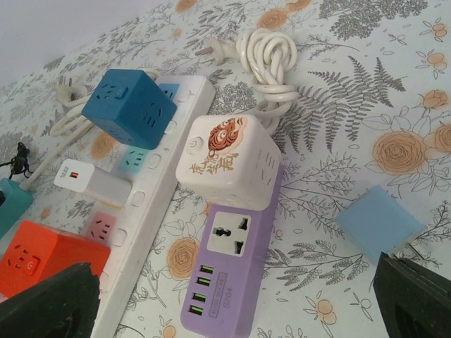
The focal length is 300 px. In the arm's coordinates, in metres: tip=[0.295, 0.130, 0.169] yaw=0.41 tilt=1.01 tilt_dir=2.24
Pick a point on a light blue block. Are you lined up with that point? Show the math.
Light blue block: pixel (380, 222)
Spot straight below the gripper: (327, 314)
Error right in the image ≈ 0.047 m
Error up in the image ≈ 0.056 m
Image right, in the arm's axes = (cos(yaw), sin(yaw)) = (cos(0.41), sin(0.41)) = (0.917, 0.399)
Image up, in the arm's axes = (-sin(yaw), cos(yaw)) = (-0.399, 0.917)
Move = error right × image right + error up × image up = 0.047 × (0.917, 0.399) + 0.056 × (-0.399, 0.917) = (0.021, 0.070) m
Target = tip + move = (0.295, 0.130) + (0.021, 0.070) = (0.316, 0.200) m
Distance to move = √(0.021² + 0.070²) = 0.073 m
Lined up (within 0.02 m)? 0.073 ≥ 0.02, so no
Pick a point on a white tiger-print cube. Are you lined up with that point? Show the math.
White tiger-print cube: pixel (225, 162)
Spot straight below the gripper: (327, 314)
Error right in the image ≈ -0.040 m
Error up in the image ≈ 0.088 m
Image right, in the arm's axes = (cos(yaw), sin(yaw)) = (cos(0.41), sin(0.41)) = (0.917, 0.399)
Image up, in the arm's axes = (-sin(yaw), cos(yaw)) = (-0.399, 0.917)
Move = error right × image right + error up × image up = -0.040 × (0.917, 0.399) + 0.088 × (-0.399, 0.917) = (-0.072, 0.065) m
Target = tip + move = (0.295, 0.130) + (-0.072, 0.065) = (0.223, 0.195) m
Distance to move = √((-0.072)² + 0.065²) = 0.097 m
Lined up (within 0.02 m)? 0.097 ≥ 0.02, so no
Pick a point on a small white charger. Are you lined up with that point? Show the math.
Small white charger: pixel (88, 182)
Spot straight below the gripper: (327, 314)
Error right in the image ≈ -0.184 m
Error up in the image ≈ 0.107 m
Image right, in the arm's axes = (cos(yaw), sin(yaw)) = (cos(0.41), sin(0.41)) = (0.917, 0.399)
Image up, in the arm's axes = (-sin(yaw), cos(yaw)) = (-0.399, 0.917)
Move = error right × image right + error up × image up = -0.184 × (0.917, 0.399) + 0.107 × (-0.399, 0.917) = (-0.211, 0.025) m
Target = tip + move = (0.295, 0.130) + (-0.211, 0.025) = (0.084, 0.155) m
Distance to move = √((-0.211)² + 0.025²) = 0.212 m
Lined up (within 0.02 m)? 0.212 ≥ 0.02, so no
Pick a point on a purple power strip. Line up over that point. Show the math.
Purple power strip: pixel (239, 261)
Spot straight below the gripper: (327, 314)
Error right in the image ≈ -0.057 m
Error up in the image ≈ 0.037 m
Image right, in the arm's axes = (cos(yaw), sin(yaw)) = (cos(0.41), sin(0.41)) = (0.917, 0.399)
Image up, in the arm's axes = (-sin(yaw), cos(yaw)) = (-0.399, 0.917)
Move = error right × image right + error up × image up = -0.057 × (0.917, 0.399) + 0.037 × (-0.399, 0.917) = (-0.067, 0.011) m
Target = tip + move = (0.295, 0.130) + (-0.067, 0.011) = (0.228, 0.141) m
Distance to move = √((-0.067)² + 0.011²) = 0.068 m
Lined up already (within 0.02 m)? 0.068 ≥ 0.02, so no
